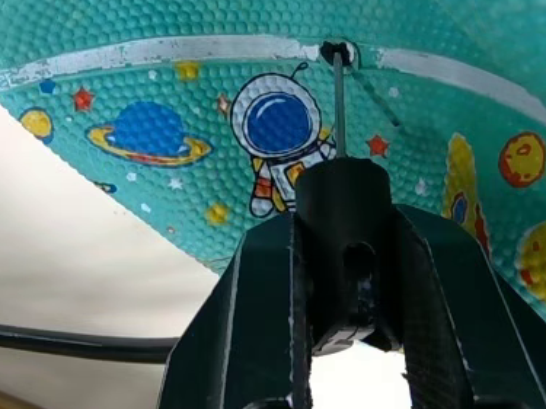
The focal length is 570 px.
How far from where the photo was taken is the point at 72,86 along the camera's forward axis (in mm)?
120

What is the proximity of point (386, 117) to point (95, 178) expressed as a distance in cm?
6.6

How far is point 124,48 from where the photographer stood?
0.117 m

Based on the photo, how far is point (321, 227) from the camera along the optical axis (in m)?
0.093

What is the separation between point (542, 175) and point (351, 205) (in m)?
0.031

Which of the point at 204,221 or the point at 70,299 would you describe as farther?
the point at 70,299

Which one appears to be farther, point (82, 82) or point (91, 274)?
point (91, 274)

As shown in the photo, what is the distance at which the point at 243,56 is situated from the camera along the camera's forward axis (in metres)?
0.119

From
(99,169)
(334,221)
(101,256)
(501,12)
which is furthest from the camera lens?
(101,256)

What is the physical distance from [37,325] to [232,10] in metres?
0.148

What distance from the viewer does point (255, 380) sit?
0.204 ft

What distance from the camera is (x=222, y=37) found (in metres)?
0.118

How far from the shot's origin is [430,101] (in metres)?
0.108

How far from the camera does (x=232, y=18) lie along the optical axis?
0.381ft

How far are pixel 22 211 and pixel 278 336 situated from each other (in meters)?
0.170

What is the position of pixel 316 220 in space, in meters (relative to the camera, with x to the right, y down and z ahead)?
(0.007, 0.003, 0.095)

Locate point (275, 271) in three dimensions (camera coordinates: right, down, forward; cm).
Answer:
(0.0, 0.9, 7.8)
